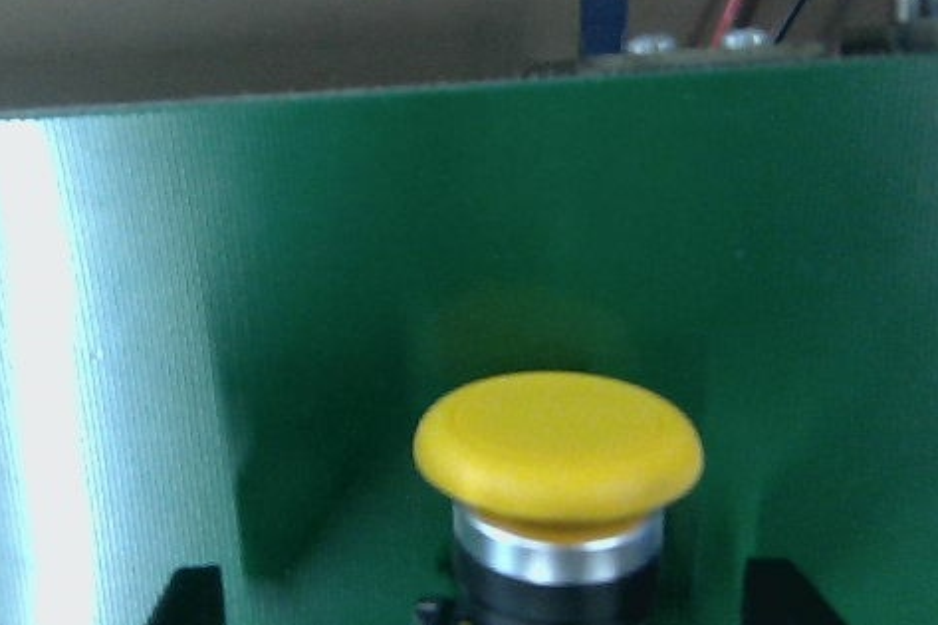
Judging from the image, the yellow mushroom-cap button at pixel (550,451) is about 40 mm long.
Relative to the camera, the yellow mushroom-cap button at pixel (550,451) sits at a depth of 127 mm.
